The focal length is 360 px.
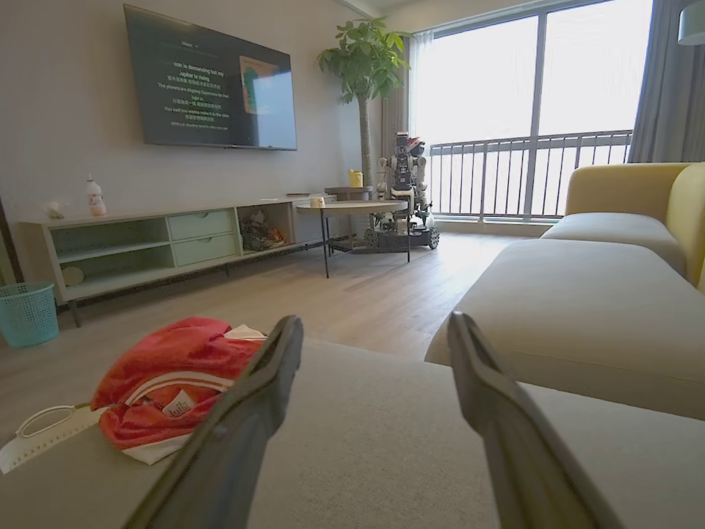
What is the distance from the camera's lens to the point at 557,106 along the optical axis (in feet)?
9.350

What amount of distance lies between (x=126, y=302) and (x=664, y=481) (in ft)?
7.665

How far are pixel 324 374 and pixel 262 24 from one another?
9.121ft

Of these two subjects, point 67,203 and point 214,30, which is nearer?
point 67,203

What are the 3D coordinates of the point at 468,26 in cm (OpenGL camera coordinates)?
(104.2, 214.9, -315.9)

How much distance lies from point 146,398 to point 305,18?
10.426 ft

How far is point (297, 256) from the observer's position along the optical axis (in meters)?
2.919

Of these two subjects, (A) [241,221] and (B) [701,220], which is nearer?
(B) [701,220]

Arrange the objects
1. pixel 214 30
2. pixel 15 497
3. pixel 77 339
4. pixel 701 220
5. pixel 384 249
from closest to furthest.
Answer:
pixel 15 497, pixel 701 220, pixel 77 339, pixel 214 30, pixel 384 249

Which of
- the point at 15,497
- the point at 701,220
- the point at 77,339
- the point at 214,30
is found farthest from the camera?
the point at 214,30

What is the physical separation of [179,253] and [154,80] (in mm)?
932

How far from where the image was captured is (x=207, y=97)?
217.3cm

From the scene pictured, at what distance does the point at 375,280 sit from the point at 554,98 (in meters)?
2.218

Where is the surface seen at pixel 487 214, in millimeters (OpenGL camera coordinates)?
(1282, 469, -3359)

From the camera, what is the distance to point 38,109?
1.646 meters

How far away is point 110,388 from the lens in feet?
1.356

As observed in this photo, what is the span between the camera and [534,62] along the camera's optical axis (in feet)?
9.494

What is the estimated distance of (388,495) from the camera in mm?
295

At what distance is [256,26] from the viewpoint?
2.474 m

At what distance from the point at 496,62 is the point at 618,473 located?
3555 millimetres

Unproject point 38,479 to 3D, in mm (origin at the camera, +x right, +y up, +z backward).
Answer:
(-311, -213, -356)

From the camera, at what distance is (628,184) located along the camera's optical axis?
78.01 inches

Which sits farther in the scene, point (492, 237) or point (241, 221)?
point (492, 237)
